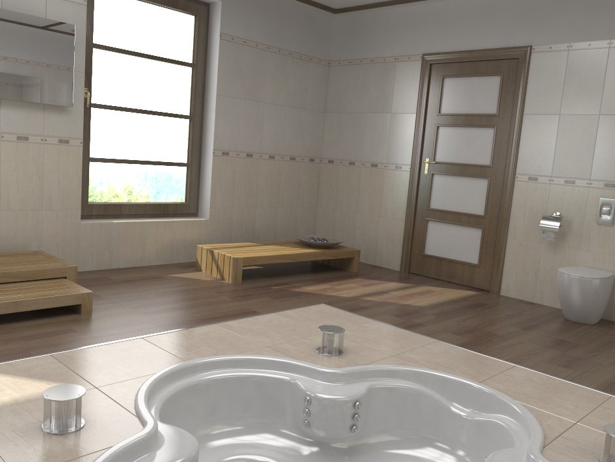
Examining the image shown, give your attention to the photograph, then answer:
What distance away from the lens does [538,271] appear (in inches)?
192

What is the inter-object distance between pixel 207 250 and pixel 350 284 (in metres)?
1.28

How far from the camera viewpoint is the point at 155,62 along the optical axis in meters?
5.10

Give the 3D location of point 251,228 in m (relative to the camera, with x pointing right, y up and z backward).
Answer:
(-0.58, 0.02, -5.93)

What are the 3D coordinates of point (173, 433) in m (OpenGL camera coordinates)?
(-0.53, -0.80, -2.26)

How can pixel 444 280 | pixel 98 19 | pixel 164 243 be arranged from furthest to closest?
pixel 444 280 → pixel 164 243 → pixel 98 19

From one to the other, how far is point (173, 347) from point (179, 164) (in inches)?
105

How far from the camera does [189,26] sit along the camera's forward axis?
5286 millimetres

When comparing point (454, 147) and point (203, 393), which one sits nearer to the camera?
point (203, 393)

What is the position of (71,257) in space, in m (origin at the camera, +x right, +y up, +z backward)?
(-1.89, -0.21, -4.61)

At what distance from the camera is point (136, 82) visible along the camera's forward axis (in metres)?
5.00

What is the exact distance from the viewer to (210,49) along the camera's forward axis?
5.42 metres

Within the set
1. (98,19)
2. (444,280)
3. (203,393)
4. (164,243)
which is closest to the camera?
(203,393)

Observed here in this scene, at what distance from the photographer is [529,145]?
488 cm

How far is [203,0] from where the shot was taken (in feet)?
17.4

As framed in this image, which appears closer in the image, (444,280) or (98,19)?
(98,19)

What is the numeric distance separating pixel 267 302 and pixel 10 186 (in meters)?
2.06

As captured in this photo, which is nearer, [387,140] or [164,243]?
[164,243]

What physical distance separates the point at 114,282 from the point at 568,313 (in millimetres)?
3450

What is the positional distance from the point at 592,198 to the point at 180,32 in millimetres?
3786

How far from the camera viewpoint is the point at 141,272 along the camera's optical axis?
4807 millimetres

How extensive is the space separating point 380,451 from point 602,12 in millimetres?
3712

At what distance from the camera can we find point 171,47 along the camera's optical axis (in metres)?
5.19
